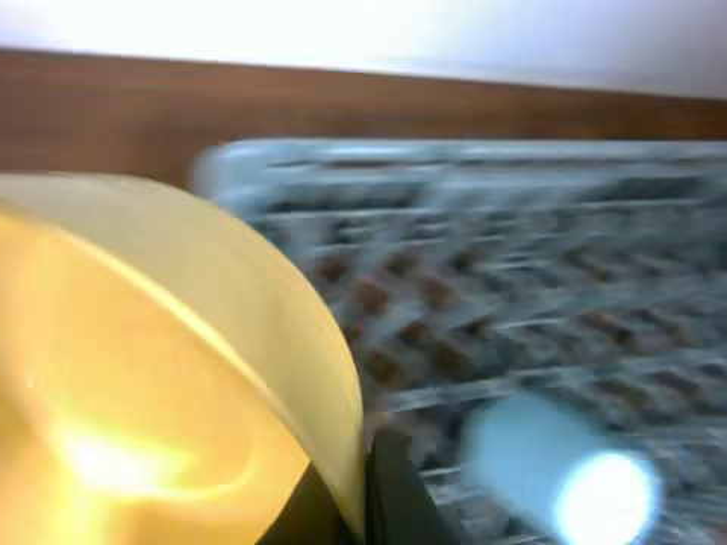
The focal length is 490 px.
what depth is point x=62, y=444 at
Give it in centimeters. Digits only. 13.1
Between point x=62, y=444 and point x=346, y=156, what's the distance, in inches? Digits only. 10.0
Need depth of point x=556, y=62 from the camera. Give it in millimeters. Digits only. 492
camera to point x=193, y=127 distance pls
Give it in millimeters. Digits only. 416
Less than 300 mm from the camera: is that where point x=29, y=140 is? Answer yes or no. No.
